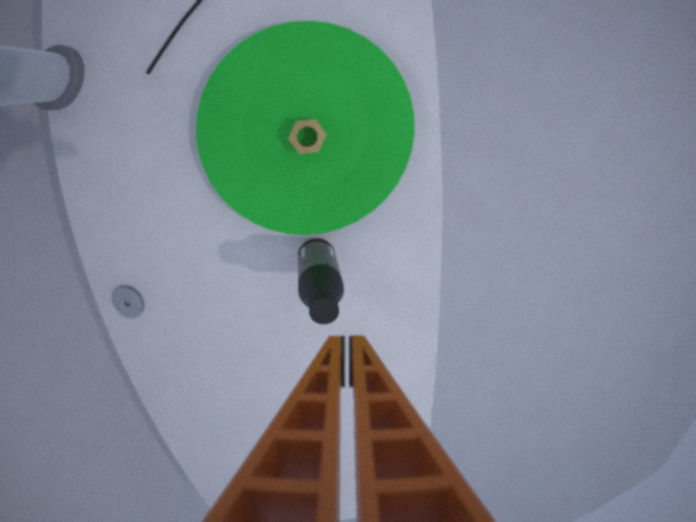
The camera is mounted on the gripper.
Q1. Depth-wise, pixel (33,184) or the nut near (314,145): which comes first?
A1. It's the nut near (314,145).

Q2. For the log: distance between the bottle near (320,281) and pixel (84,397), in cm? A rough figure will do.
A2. I get 58 cm.

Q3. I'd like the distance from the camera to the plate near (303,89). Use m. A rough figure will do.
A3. Its depth is about 0.39 m.

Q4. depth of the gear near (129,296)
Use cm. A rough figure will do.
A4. Roughly 46 cm.

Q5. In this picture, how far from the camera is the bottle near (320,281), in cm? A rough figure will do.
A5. Looks like 37 cm.

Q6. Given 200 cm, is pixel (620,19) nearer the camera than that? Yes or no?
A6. Yes

